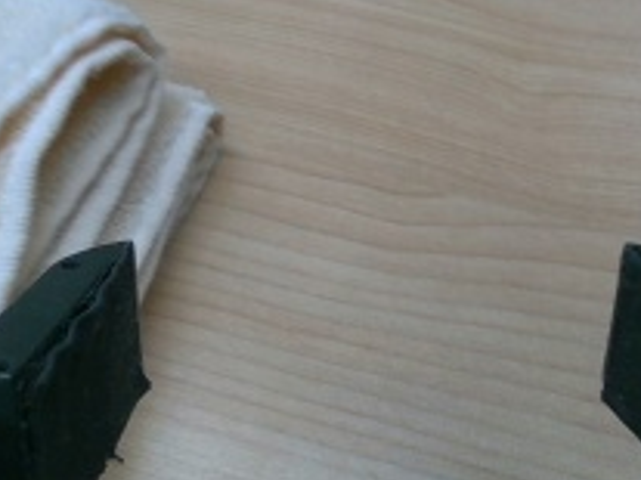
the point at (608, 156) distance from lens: 7.4 inches
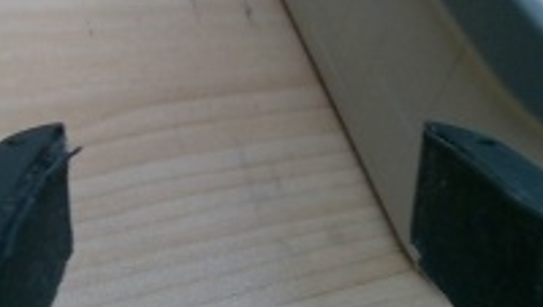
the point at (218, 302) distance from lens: 6.4 inches
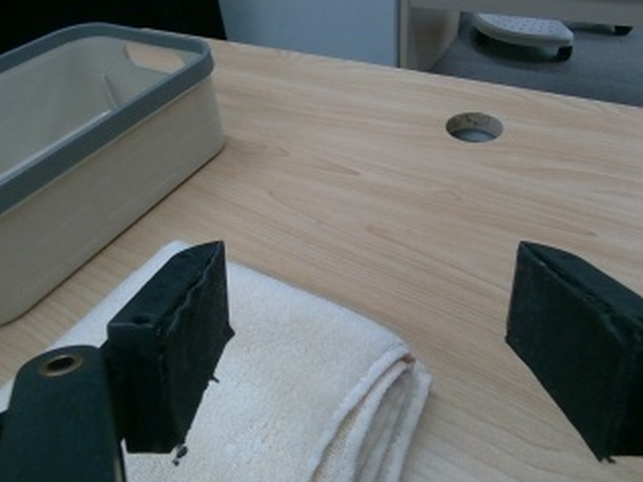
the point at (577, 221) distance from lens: 11.5 inches
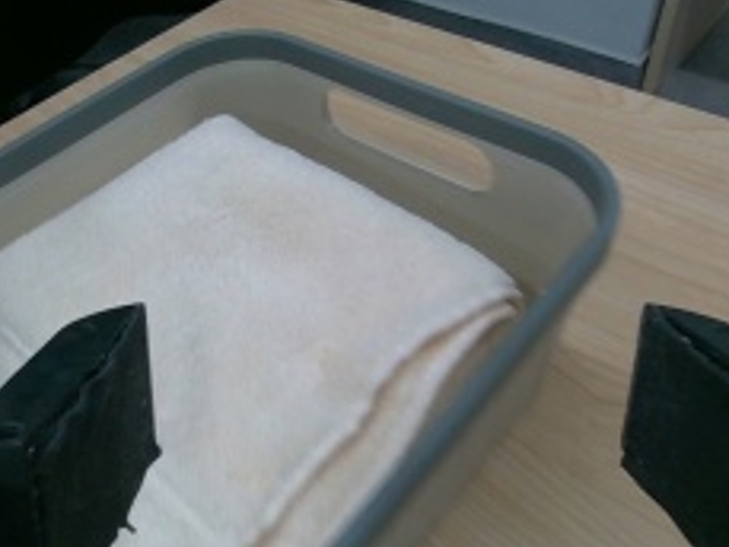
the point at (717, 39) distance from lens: 58.6 inches
